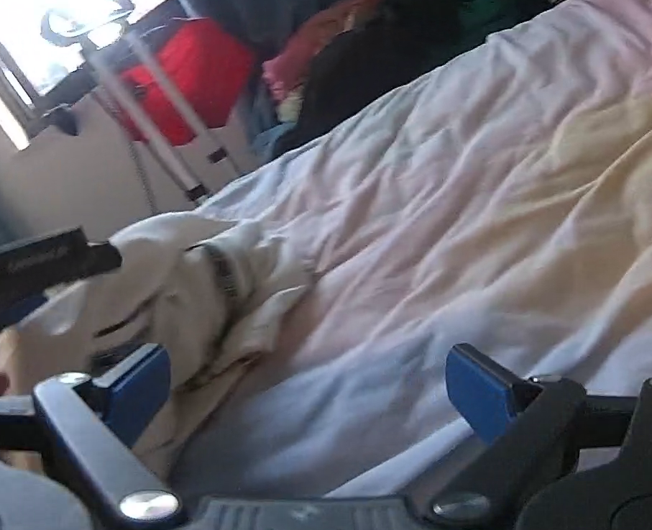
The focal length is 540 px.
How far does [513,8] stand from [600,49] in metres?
0.689

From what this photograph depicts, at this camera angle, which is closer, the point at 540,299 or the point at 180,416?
the point at 540,299

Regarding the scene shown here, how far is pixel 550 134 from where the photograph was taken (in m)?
0.401

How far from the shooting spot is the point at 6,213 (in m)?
1.754

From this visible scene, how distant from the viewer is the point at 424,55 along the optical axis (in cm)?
108.1

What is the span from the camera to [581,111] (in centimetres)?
39.5

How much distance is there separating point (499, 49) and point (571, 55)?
0.105 metres

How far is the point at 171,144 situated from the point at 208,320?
0.949 meters

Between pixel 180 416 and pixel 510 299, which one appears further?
pixel 180 416

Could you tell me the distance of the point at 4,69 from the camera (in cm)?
158.6

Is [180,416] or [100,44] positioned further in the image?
[100,44]

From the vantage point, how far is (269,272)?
0.425 m

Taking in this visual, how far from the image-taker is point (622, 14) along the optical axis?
0.454 meters

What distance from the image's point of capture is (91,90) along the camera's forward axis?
1595 millimetres

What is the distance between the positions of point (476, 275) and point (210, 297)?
18.7 cm

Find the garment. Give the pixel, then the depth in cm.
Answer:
(219, 283), 39.1 cm

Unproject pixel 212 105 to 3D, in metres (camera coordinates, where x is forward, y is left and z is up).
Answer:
(1.258, 0.280, 0.391)

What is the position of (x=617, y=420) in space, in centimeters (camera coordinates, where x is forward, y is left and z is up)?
(8.3, -5.2, -2.9)
